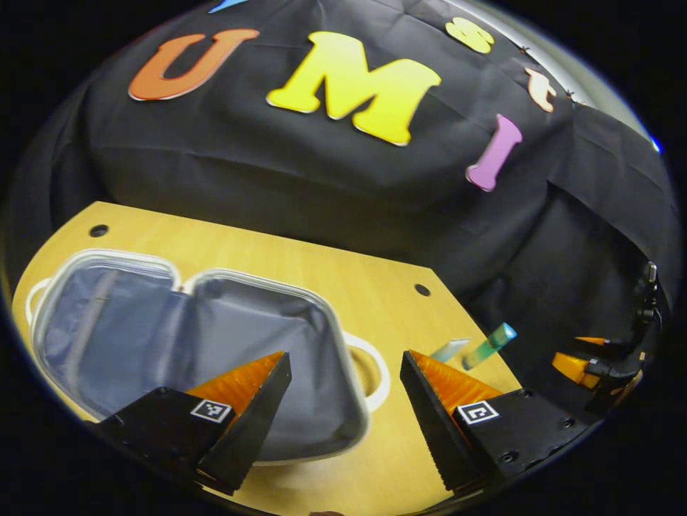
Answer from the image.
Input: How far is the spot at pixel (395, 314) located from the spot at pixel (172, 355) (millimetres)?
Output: Approximately 426 mm.
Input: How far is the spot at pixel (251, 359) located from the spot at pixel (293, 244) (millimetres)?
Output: Approximately 361 mm.
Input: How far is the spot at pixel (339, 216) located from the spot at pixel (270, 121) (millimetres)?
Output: Approximately 324 mm.
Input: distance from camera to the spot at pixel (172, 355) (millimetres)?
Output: It's roughly 174 mm from the lens.
